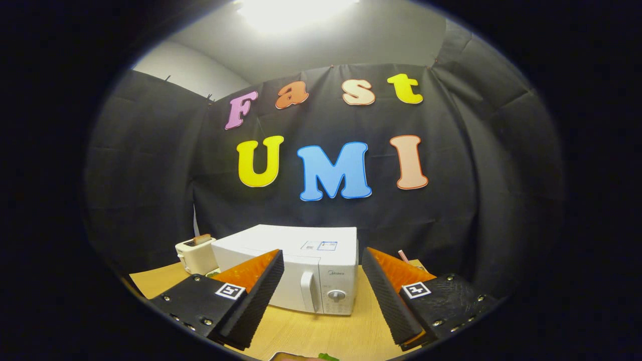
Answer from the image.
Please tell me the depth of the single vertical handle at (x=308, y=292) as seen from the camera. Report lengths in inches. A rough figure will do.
12 in

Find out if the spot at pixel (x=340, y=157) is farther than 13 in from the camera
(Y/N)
Y

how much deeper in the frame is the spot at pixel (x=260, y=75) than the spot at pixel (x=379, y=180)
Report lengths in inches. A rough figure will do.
42 in

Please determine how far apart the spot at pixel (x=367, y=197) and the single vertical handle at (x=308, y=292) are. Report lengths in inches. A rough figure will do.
21 in

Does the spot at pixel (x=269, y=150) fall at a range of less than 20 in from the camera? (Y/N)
N

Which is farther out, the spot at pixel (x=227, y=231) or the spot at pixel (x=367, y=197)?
the spot at pixel (x=227, y=231)

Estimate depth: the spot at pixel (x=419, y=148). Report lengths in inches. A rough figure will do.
27 in

